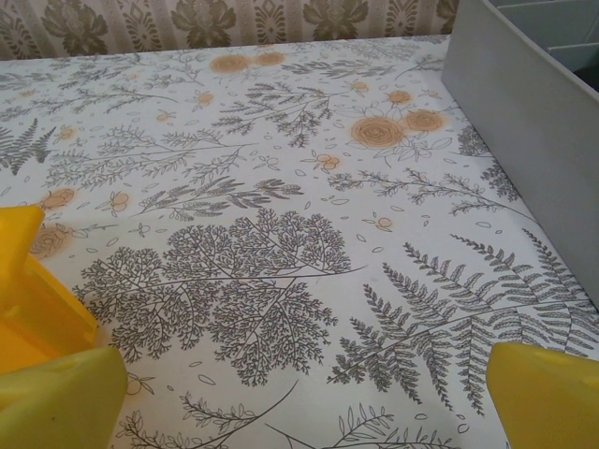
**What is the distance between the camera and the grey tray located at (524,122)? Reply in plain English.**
0.215 m or so.

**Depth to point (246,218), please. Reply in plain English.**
0.230 m, roughly.

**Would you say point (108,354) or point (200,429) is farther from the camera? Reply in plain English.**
Looks like point (200,429).

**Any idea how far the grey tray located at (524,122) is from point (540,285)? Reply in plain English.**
0.097 m or so.

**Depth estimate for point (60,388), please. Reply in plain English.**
Close to 0.071 m.

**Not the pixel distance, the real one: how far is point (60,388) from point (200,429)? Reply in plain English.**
0.098 m or so.

